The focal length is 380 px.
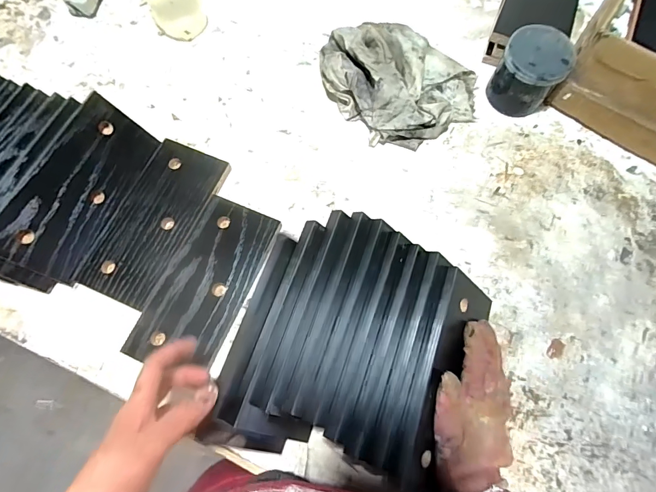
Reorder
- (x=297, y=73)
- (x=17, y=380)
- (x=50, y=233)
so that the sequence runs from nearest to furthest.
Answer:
(x=50, y=233), (x=297, y=73), (x=17, y=380)

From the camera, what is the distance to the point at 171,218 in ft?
1.52

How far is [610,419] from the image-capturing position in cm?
40.9

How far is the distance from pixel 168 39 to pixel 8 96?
0.751 ft

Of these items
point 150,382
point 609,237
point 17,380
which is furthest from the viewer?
point 17,380

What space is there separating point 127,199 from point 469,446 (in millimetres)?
459

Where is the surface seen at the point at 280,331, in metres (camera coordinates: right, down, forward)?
(-0.046, 0.082, 0.367)

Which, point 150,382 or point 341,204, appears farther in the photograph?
point 341,204

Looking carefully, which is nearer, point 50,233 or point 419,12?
point 50,233

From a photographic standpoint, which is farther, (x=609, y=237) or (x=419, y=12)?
(x=419, y=12)

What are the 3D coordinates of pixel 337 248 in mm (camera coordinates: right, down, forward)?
(9, 2, 390)

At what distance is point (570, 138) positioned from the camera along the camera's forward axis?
53.2 cm

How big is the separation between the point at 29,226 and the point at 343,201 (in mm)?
350

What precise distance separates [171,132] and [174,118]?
25mm

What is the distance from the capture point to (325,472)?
39.3 centimetres

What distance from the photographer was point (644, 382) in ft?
1.40

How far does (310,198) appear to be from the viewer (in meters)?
0.49

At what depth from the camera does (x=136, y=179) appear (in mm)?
478

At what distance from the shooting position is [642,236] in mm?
485

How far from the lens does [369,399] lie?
0.35m

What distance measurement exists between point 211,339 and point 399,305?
0.20m

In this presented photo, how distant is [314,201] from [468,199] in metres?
0.20

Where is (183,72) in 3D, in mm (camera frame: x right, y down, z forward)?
(-209, -252, 557)
